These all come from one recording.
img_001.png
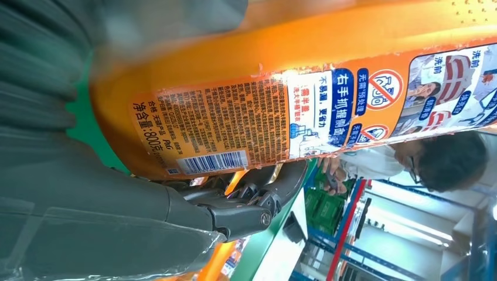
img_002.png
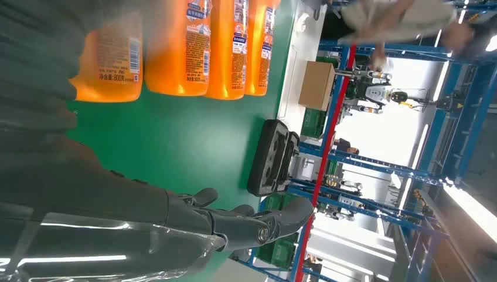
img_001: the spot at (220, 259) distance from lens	43 cm
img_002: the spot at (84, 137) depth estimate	27 cm
